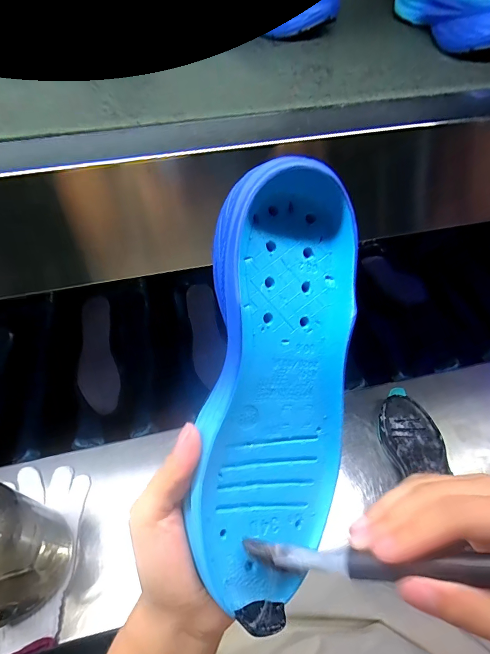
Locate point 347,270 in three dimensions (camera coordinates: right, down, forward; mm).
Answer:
(58, -31, 206)

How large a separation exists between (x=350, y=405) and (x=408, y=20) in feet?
1.601

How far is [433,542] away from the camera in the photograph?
0.149m

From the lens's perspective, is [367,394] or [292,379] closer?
[292,379]

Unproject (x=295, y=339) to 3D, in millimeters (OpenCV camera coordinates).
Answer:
(30, 8, 210)

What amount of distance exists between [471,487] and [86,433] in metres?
0.577

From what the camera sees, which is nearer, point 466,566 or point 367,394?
point 466,566

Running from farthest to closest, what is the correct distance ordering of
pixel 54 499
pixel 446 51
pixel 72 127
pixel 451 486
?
pixel 54 499
pixel 446 51
pixel 72 127
pixel 451 486

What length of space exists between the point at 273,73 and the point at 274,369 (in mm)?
285

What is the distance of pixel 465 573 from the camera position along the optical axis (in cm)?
15.0

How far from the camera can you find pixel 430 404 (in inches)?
22.65

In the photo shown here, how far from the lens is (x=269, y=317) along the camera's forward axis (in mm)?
205

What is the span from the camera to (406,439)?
0.526m

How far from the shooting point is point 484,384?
2.008 ft

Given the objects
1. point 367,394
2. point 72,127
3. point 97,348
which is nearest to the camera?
point 72,127

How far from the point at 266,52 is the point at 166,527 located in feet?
1.388

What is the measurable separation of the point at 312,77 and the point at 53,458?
56.0cm

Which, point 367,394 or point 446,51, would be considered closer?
point 446,51

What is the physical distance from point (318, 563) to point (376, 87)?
0.354m

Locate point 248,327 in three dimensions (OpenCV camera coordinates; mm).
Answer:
(2, 1, 199)

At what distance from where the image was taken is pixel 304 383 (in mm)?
214

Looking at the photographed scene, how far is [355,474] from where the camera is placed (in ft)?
1.698

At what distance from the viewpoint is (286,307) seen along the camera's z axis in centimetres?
20.8
